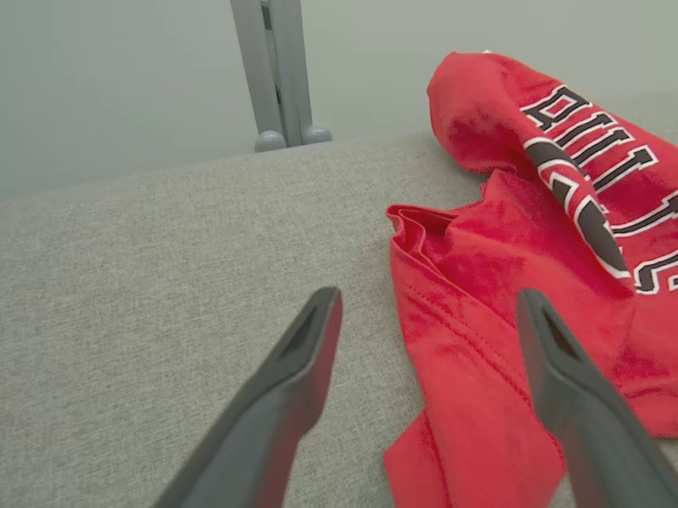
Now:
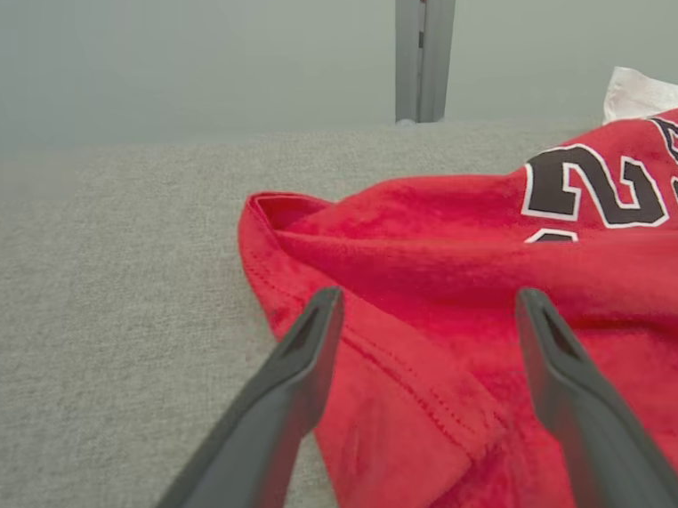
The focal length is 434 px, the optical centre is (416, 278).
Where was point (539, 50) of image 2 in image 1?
[403, 51]
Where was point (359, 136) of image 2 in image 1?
[172, 191]
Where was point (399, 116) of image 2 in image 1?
[264, 133]
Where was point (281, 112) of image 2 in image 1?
[127, 144]
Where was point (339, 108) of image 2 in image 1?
[194, 132]
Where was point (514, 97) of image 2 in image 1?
[386, 101]
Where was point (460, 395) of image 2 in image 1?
out of view
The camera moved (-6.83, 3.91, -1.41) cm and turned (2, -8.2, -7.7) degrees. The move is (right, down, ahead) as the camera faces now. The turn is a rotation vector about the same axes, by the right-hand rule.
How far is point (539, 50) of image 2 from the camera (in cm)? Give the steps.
Same point in image 1: (403, 51)
Lens distortion: small
Corrected for the turn = (403, 51) rotated by (-2, 8.2, 7.7) degrees = (494, 72)
Disparity in x = 494 - 539 = -45 px
Pixels from centre = 494 - 416 = 78 px
Depth = (focal length * move right - pixels from centre * move ahead) / disparity = (434 * (-6.83) - 78 * (-1.41)) / (-45) = (-2964.22 - (-109.98)) / (-45) = -2854.24 / (-45) = 63.4 cm
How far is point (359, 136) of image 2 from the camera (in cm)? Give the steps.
Same point in image 1: (172, 191)
Lens distortion: small
Corrected for the turn = (172, 191) rotated by (-2, 8.2, 7.7) degrees = (261, 186)
Disparity in x = 261 - 359 = -98 px
Pixels from centre = 261 - 416 = -155 px
Depth = (focal length * move right - pixels from centre * move ahead) / disparity = (434 * (-6.83) - (-155) * (-1.41)) / (-98) = (-2964.22 - 218.55) / (-98) = -3182.77 / (-98) = 32.5 cm
